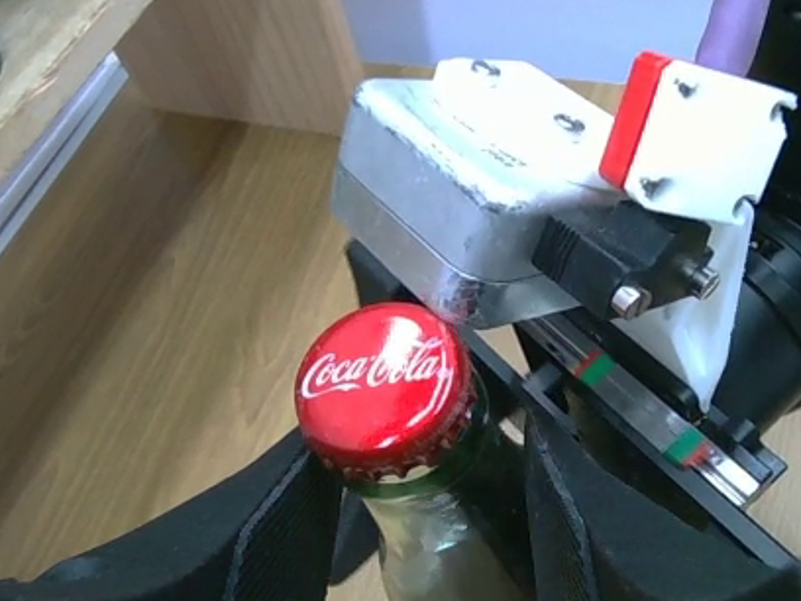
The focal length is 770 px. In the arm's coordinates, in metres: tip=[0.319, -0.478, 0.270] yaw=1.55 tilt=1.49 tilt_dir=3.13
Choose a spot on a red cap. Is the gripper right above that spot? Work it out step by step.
Red cap: pixel (385, 380)
Going straight down, the gripper lands at: (429, 426)
Offset right in the picture ~ 0.000 m
Offset up in the picture ~ -0.013 m, ignoring height (the point only appears above the landing spot because of the viewpoint)
Picture right, in the arm's axes = (cos(yaw), sin(yaw)) = (cos(1.55), sin(1.55)) = (0.021, 1.000)
Picture up, in the arm's axes = (-sin(yaw), cos(yaw)) = (-1.000, 0.021)
Move = offset right * picture right + offset up * picture up = 0.000 * (0.021, 1.000) + (-0.013) * (-1.000, 0.021) = (0.013, 0.000) m
Target = tip + move = (0.319, -0.478) + (0.013, 0.000) = (0.332, -0.478) m
Distance to move = sqrt(0.013**2 + 0.000**2) = 0.013 m
Lined up (within 0.02 m)? 0.013 < 0.02, so yes
